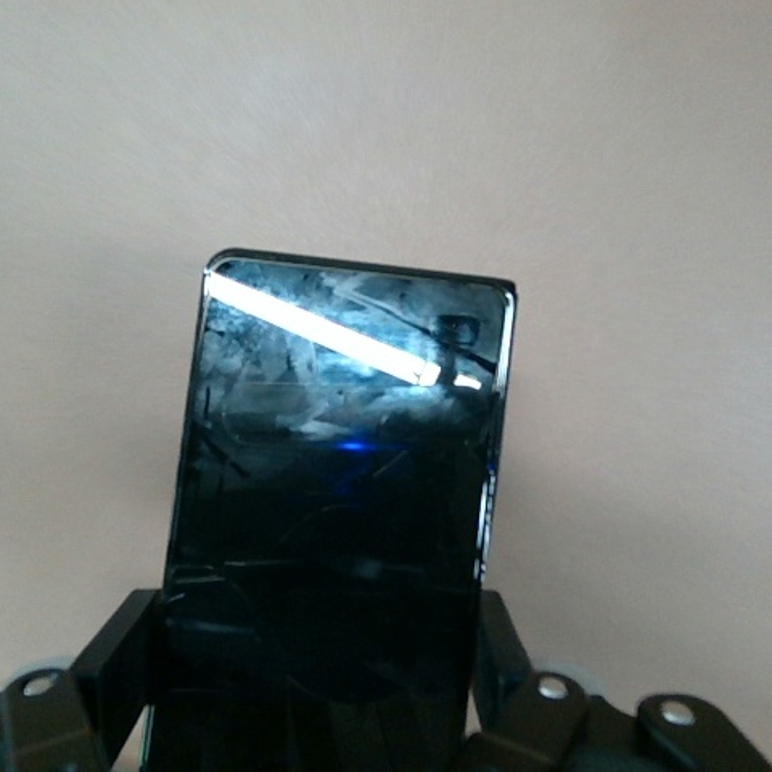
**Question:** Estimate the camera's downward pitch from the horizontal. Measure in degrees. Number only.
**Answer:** 84

